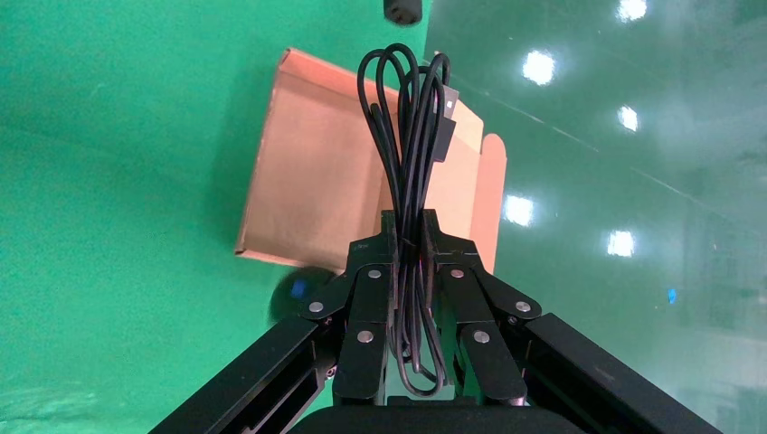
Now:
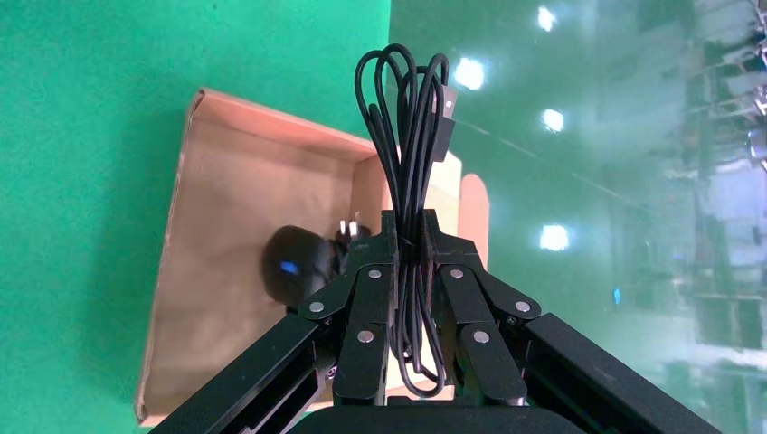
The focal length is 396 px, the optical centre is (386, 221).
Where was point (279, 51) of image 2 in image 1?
[348, 23]
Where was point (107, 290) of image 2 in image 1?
[232, 175]
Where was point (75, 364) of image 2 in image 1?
[213, 218]
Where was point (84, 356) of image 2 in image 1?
[218, 214]
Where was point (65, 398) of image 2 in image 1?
[208, 237]
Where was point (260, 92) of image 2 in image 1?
[333, 53]
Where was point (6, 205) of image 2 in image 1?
[182, 115]
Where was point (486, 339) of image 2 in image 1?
on the gripper
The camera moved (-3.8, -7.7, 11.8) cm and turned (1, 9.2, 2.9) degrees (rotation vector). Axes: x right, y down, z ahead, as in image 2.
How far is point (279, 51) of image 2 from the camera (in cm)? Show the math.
Same point in image 1: (348, 23)
Lens distortion: small
Without the rotation = (348, 23) rotated by (-1, -9.2, -2.9) degrees = (273, 29)
Shift in y = 29 − 51 = -22 px
Pixels from centre = 29 − 221 = -192 px
Depth = (focal length × move down − pixels from centre × move ahead) ÷ shift = (396 × (-7.7) − (-192) × 11.8) ÷ (-22) = (-3049.2 − (-2265.6)) ÷ (-22) = -783.6 ÷ (-22) = 35.6 cm
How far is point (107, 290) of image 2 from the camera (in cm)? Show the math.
Same point in image 1: (232, 175)
Lens distortion: small
Without the rotation = (232, 175) rotated by (-1, -9.2, -2.9) degrees = (151, 189)
Shift in y = 189 − 290 = -101 px
Pixels from centre = 189 − 221 = -32 px
Depth = (focal length × move down − pixels from centre × move ahead) ÷ shift = (396 × (-7.7) − (-32) × 11.8) ÷ (-101) = (-3049.2 − (-377.6)) ÷ (-101) = -2671.6 ÷ (-101) = 26.5 cm
